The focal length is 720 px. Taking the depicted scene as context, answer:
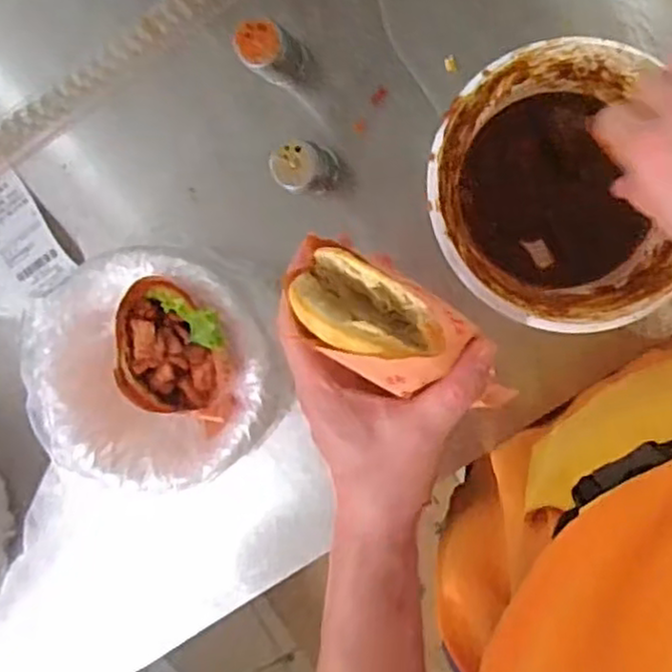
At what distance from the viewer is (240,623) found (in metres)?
1.73

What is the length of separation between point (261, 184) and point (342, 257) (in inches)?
11.09

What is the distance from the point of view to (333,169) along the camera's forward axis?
615mm

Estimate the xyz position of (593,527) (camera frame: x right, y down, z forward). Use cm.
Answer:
(12.6, 9.2, 35.2)

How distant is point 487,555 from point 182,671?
1.30m

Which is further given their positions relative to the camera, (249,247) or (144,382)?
(249,247)

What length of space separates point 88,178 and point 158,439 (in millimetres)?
245

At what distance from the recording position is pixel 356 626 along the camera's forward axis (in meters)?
0.40

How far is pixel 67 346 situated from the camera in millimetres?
583

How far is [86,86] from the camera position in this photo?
2.083 feet

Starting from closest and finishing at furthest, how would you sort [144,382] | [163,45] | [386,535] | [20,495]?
1. [386,535]
2. [144,382]
3. [163,45]
4. [20,495]

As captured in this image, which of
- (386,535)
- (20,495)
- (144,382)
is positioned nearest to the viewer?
(386,535)

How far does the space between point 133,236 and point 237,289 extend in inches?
6.32

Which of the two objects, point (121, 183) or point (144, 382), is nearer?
point (144, 382)

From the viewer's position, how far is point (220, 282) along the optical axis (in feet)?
1.81

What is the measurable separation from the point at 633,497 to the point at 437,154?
0.786 feet

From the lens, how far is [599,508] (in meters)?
0.36

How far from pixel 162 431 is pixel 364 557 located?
0.823ft

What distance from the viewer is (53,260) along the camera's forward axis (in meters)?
0.67

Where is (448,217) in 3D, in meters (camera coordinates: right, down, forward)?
(0.076, -0.081, 0.473)

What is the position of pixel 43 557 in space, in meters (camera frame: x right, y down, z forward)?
(-0.268, 0.201, 0.758)

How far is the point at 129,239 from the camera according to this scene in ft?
2.19

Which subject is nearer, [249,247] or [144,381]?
[144,381]
